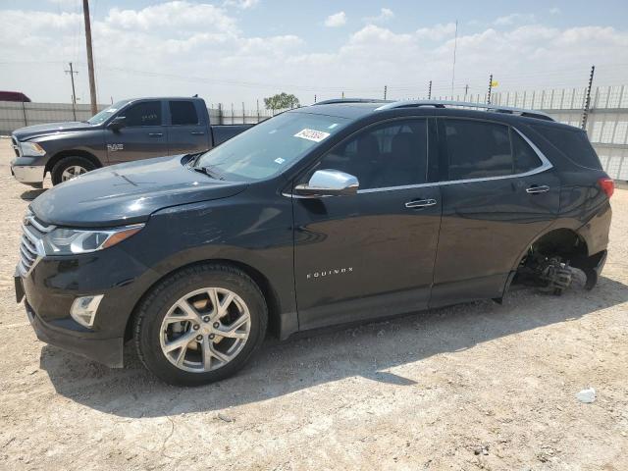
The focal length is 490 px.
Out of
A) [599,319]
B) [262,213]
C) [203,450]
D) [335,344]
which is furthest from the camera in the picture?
[599,319]

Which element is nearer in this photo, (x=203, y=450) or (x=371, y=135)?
(x=203, y=450)

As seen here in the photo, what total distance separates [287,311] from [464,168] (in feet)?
5.84

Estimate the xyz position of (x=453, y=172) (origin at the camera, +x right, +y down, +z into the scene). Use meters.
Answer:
(1.07, -0.48, 3.71)

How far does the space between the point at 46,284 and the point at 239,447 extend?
4.59 feet

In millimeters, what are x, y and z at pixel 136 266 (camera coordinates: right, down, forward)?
(-980, 171, 2691)

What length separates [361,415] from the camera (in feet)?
9.25

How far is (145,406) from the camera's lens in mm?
2826

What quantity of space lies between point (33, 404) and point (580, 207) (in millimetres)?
4456

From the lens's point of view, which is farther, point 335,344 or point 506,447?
point 335,344

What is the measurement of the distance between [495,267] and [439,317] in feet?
2.08

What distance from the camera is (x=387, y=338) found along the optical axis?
376 cm

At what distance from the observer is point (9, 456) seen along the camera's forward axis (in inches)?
94.3

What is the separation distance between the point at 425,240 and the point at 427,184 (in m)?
0.41

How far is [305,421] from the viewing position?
9.03ft

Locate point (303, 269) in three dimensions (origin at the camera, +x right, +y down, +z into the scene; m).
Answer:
(-0.07, 0.22, 3.16)

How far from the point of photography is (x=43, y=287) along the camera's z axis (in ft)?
8.96

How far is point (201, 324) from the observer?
2926 millimetres

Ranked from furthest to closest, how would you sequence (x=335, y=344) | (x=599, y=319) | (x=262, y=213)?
1. (x=599, y=319)
2. (x=335, y=344)
3. (x=262, y=213)

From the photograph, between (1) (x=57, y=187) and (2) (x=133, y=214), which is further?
(1) (x=57, y=187)

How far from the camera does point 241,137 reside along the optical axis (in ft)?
13.6

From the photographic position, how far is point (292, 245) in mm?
3090

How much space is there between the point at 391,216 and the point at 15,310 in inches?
123
